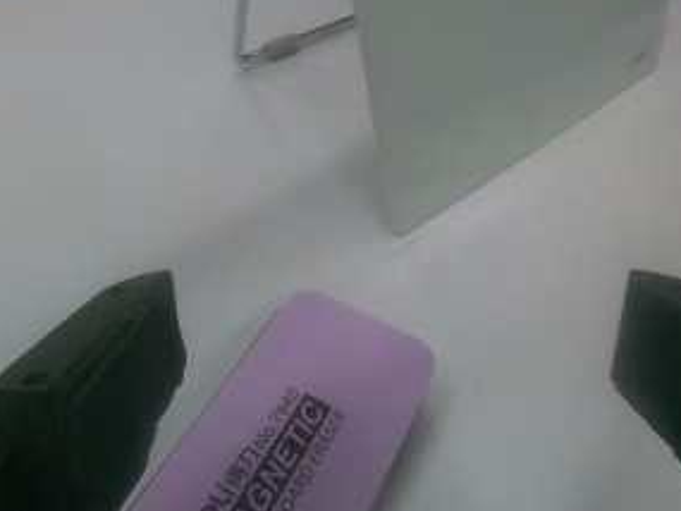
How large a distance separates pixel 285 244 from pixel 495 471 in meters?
0.116

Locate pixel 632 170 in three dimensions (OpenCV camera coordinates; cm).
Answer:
(14.3, -4.2, 25.3)

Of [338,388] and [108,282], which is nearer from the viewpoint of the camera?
[338,388]

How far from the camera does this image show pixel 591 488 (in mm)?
159

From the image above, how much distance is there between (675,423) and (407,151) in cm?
14.2

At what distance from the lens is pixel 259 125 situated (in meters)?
0.266

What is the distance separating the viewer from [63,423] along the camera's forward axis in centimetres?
6.0

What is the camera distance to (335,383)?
14.7 centimetres

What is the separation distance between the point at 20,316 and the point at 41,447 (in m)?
0.153

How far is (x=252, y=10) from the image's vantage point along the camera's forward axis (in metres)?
0.342

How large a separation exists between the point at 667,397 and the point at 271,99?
24.4 cm

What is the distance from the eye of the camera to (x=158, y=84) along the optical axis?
0.286 m

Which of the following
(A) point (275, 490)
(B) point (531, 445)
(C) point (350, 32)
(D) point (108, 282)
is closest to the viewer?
(A) point (275, 490)

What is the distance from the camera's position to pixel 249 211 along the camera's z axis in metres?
0.228

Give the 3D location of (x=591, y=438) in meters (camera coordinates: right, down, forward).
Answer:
(0.083, 0.060, 0.169)

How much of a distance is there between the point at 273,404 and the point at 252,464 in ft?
0.055

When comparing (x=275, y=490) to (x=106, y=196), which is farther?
(x=106, y=196)

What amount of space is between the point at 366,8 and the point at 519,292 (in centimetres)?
11.9

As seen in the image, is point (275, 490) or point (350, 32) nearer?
point (275, 490)

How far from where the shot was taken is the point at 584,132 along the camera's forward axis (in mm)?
270

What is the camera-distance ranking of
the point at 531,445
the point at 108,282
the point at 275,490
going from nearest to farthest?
the point at 275,490 < the point at 531,445 < the point at 108,282

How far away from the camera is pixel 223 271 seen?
20.6 cm

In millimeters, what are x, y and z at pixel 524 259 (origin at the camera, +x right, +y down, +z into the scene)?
(77, 1, 215)
